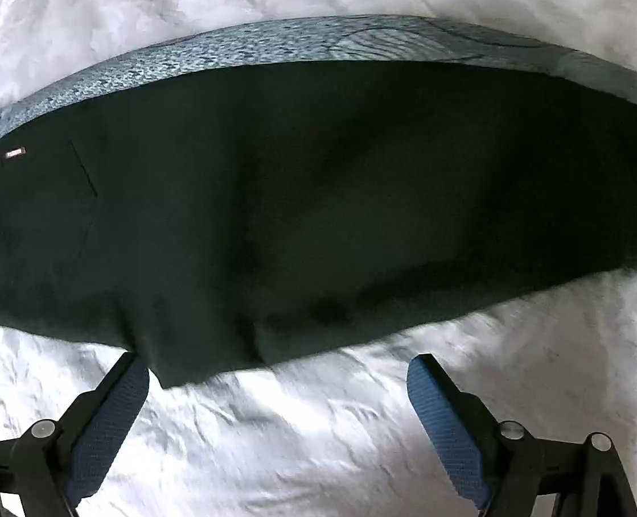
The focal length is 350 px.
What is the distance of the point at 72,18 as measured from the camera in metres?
0.173

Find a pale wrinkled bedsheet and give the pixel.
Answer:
(273, 468)

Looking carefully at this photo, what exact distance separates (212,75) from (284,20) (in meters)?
0.052

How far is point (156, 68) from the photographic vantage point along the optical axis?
163mm

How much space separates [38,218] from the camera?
0.542 feet

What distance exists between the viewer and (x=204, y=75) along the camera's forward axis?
0.166m

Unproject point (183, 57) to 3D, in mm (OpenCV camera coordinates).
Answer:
(-72, -113, 163)

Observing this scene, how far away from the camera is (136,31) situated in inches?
6.55

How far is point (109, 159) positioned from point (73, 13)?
154 millimetres

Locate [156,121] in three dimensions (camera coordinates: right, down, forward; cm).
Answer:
(-8.5, -7.5, 16.5)

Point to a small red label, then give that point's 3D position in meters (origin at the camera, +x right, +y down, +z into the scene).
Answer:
[15,152], at (-0.206, -0.075, 0.167)

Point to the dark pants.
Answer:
[302,212]

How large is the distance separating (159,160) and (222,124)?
0.038 metres

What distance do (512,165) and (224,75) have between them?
0.533 feet

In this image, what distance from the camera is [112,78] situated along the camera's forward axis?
165 mm

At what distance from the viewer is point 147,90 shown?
166 mm

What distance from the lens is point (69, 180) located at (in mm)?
165

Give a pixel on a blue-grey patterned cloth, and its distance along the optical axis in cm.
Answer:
[273, 41], 16.4 cm
